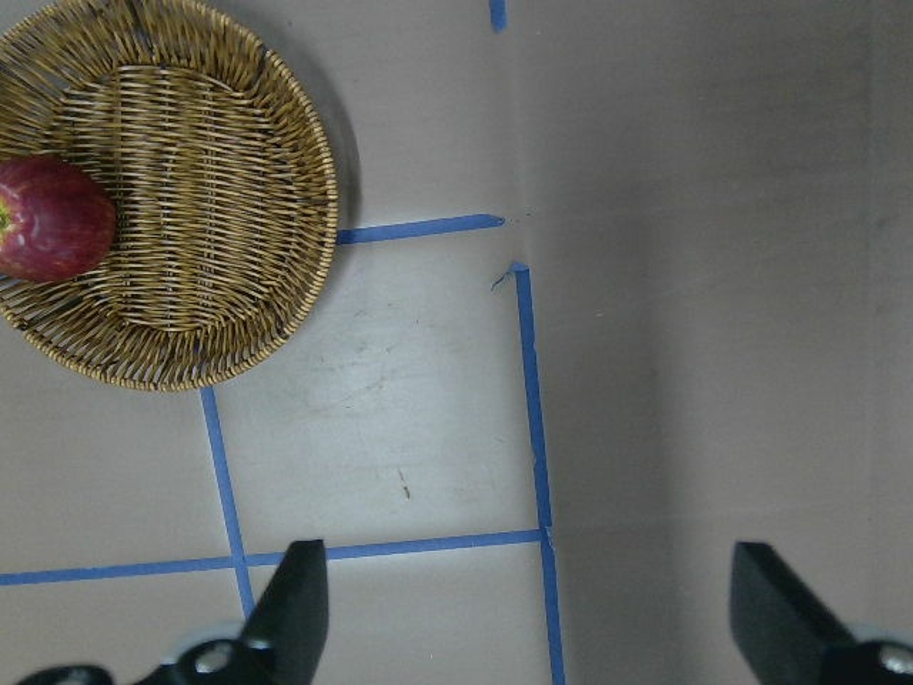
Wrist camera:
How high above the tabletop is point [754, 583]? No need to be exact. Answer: 14 in
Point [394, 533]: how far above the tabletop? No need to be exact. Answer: 0 in
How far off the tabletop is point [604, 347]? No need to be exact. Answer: 0 in
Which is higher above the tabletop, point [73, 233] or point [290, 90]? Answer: point [73, 233]
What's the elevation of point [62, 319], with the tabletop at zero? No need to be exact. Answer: 1 in
